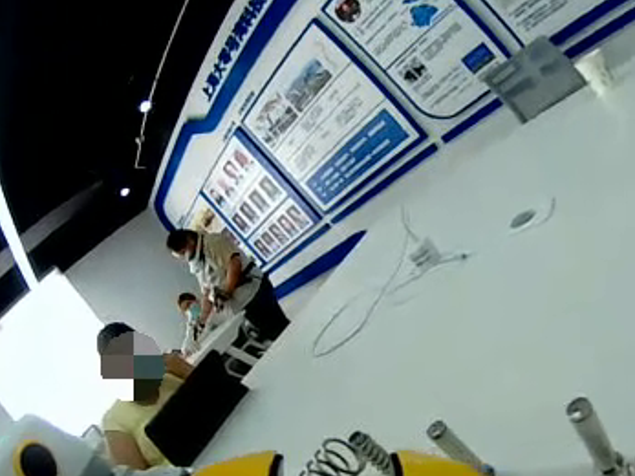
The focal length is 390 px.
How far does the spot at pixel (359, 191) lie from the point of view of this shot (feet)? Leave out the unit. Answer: 9.5
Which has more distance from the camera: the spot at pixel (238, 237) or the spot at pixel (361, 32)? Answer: spot at pixel (238, 237)
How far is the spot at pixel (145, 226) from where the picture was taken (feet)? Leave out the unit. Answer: 16.0
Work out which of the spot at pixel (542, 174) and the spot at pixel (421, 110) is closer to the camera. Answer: spot at pixel (542, 174)
